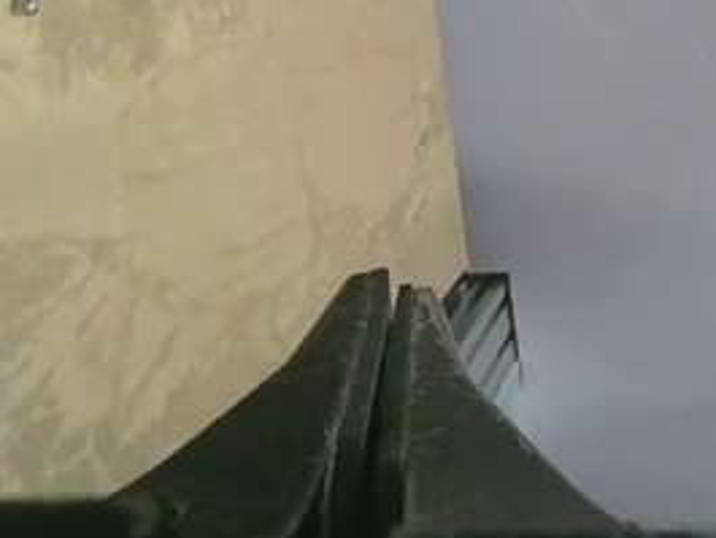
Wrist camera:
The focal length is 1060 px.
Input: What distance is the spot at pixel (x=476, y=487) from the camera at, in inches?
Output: 3.2 in
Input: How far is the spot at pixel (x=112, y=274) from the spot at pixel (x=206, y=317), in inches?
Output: 2.6 in
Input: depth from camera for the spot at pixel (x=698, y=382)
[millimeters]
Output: 785 mm
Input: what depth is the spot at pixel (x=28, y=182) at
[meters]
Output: 0.345 m
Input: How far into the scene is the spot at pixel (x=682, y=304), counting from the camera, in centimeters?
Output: 76.5 cm
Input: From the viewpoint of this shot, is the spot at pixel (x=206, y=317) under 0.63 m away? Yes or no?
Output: Yes
